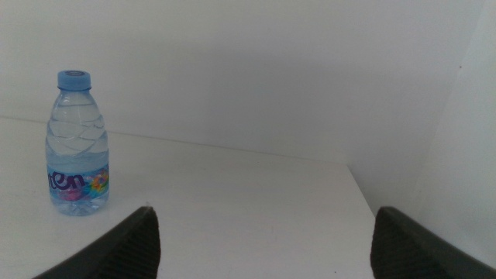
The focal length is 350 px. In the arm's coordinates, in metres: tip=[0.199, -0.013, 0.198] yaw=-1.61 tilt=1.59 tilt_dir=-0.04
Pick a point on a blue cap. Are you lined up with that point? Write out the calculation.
Blue cap: pixel (74, 80)
Going straight down, the gripper lands: below the picture
Offset right in the picture ≈ -0.186 m
Offset up in the picture ≈ 0.262 m
Picture right, in the arm's axes = (cos(yaw), sin(yaw)) = (cos(-1.61), sin(-1.61)) = (-0.039, -0.999)
Picture up, in the arm's axes = (-sin(yaw), cos(yaw)) = (0.999, -0.039)
Move = offset right · picture right + offset up · picture up = -0.186 · (-0.039, -0.999) + 0.262 · (0.999, -0.039) = (0.269, 0.176) m
Goal = tip + move = (0.199, -0.013) + (0.269, 0.176) = (0.468, 0.163) m
Distance to move = √(0.269² + 0.176²) = 0.321 m
Lined up (within 0.02 m)? 0.321 ≥ 0.02, so no
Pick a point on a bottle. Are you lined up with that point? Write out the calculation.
Bottle: pixel (76, 147)
Going straight down, the gripper lands: below the picture
Offset right in the picture ≈ -0.182 m
Offset up in the picture ≈ 0.253 m
Picture right, in the arm's axes = (cos(yaw), sin(yaw)) = (cos(-1.61), sin(-1.61)) = (-0.039, -0.999)
Picture up, in the arm's axes = (-sin(yaw), cos(yaw)) = (0.999, -0.039)
Move = offset right · picture right + offset up · picture up = -0.182 · (-0.039, -0.999) + 0.253 · (0.999, -0.039) = (0.260, 0.172) m
Goal = tip + move = (0.199, -0.013) + (0.260, 0.172) = (0.459, 0.159) m
Distance to move = √(0.260² + 0.172²) = 0.312 m
Lined up (within 0.02 m)? 0.312 ≥ 0.02, so no
